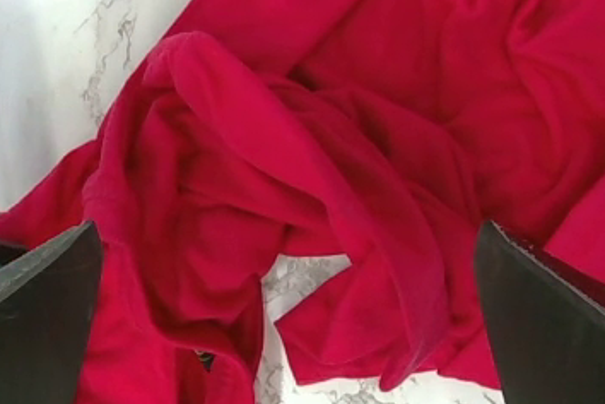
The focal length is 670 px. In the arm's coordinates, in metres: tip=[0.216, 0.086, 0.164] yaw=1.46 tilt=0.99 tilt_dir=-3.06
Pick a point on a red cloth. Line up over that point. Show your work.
Red cloth: pixel (498, 4)
Where the gripper would land: (357, 232)
Gap right in the picture ≈ 0.052 m
Gap up in the picture ≈ 0.090 m
Picture right, in the arm's axes = (cos(yaw), sin(yaw)) = (cos(1.46), sin(1.46)) = (0.111, 0.994)
Picture up, in the arm's axes = (-sin(yaw), cos(yaw)) = (-0.994, 0.111)
Move = gap right * picture right + gap up * picture up = 0.052 * (0.111, 0.994) + 0.090 * (-0.994, 0.111) = (-0.084, 0.062) m
New position = tip + move = (0.216, 0.086) + (-0.084, 0.062) = (0.132, 0.148) m
Length of the move = sqrt((-0.084)^2 + 0.062^2) = 0.104 m
Already lined up (within 0.02 m)? 0.104 >= 0.02, so no
